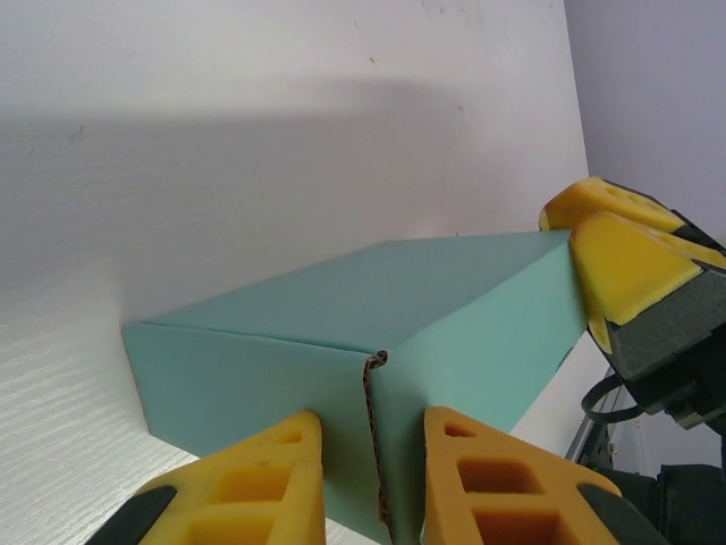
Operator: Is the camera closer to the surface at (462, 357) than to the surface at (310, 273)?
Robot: yes
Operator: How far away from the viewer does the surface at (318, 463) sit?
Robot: 7.4 cm
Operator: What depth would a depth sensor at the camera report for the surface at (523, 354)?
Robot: 12.5 cm
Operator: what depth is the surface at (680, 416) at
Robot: 16.9 cm
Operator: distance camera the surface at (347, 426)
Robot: 8.4 cm
